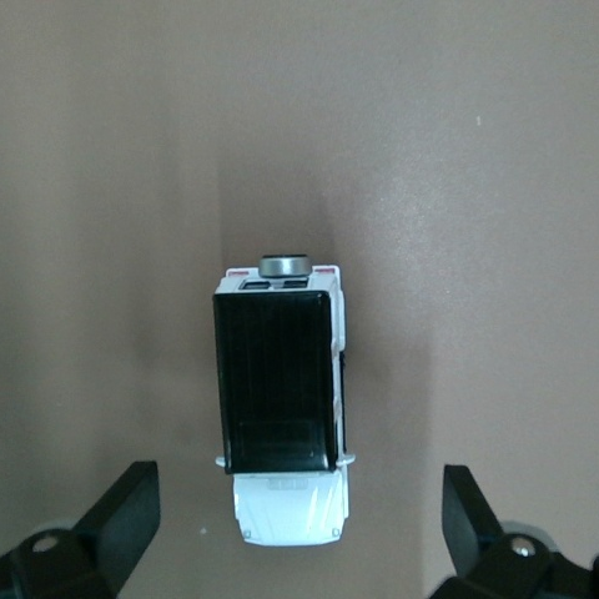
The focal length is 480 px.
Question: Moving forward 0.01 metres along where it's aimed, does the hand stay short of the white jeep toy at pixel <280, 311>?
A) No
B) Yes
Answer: B)

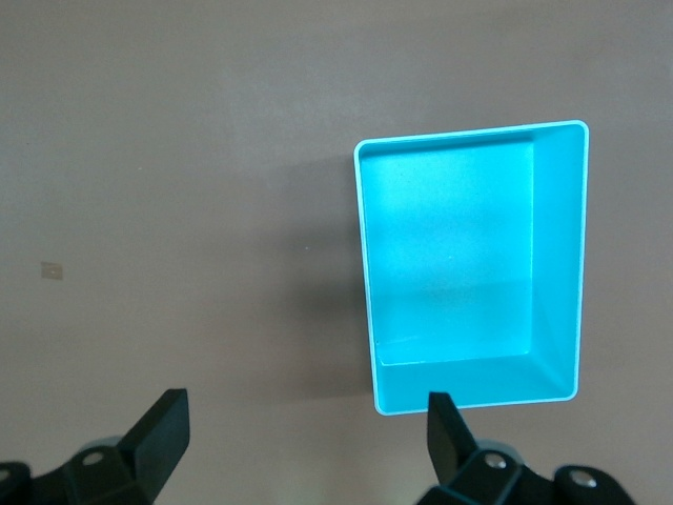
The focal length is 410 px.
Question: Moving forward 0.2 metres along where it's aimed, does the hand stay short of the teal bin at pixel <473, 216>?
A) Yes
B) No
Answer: A)

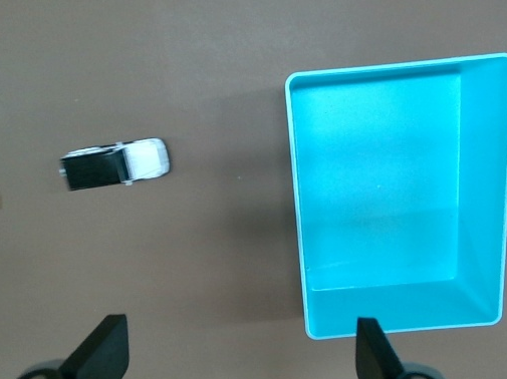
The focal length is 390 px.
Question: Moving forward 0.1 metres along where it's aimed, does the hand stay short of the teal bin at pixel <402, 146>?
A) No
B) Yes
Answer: B)

